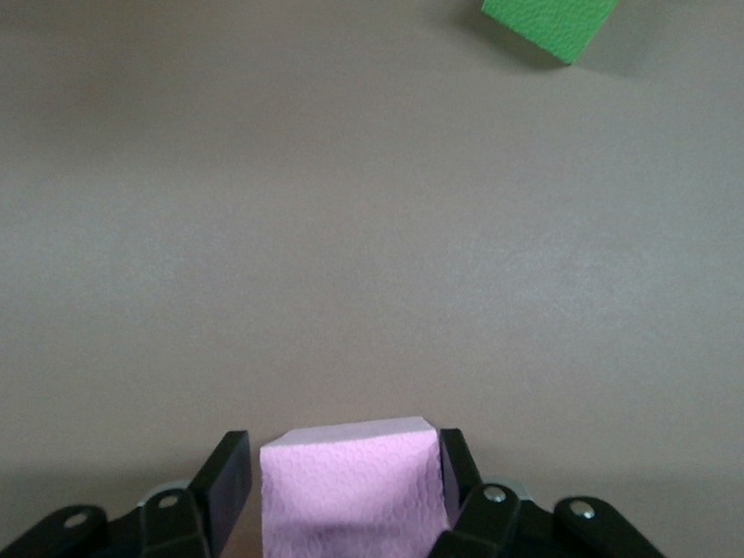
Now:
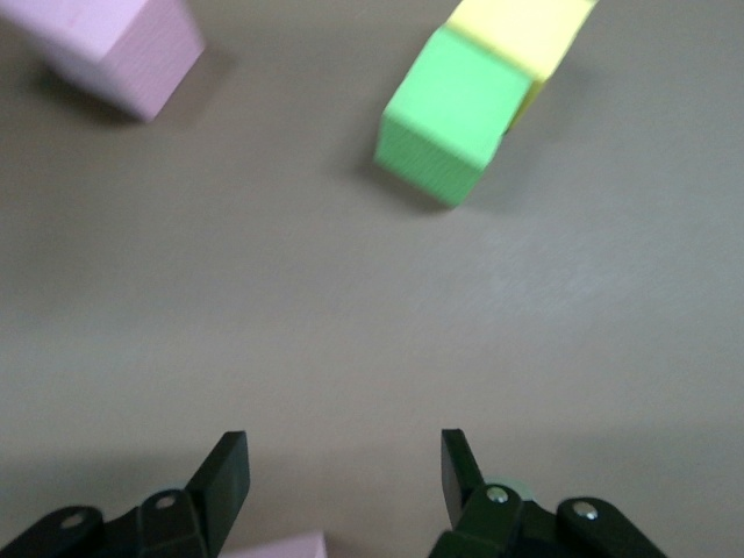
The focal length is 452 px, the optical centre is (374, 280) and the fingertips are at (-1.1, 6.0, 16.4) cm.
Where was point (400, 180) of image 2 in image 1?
[510, 30]
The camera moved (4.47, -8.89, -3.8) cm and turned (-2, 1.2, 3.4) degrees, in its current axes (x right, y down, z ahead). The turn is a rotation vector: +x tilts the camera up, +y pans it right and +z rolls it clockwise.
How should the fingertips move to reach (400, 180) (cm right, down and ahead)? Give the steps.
Match in image 1: (510, 30)
Lens distortion: small
With the camera's turn undone = (510, 30) rotated by (2, -1.2, -3.4) degrees = (487, 3)
Shift in y = 3 - 180 = -177 px
Pixels from centre = 3 - 280 = -277 px
Depth = (focal length · move down - pixels from centre · move ahead) / shift = (452 · (-8.89) - (-277) · (-3.8)) / (-177) = (-4018.28 - 1052.6) / (-177) = -5070.88 / (-177) = 28.6 cm
Right of the camera = (x - centre x) · depth / focal length = (400 - 374) · 28.6 / 452 = 1.6 cm
Down from the camera = (y - centre y) · depth / focal length = (180 - 280) · 28.6 / 452 = -6.3 cm
Offset = (right, down, depth) - fingertips = (1.6, -6.3, 28.6) - (-1.1, 6.0, 16.4) = (2.7, -12.3, 12.2) cm
Would closing now pinch that exact spot? no
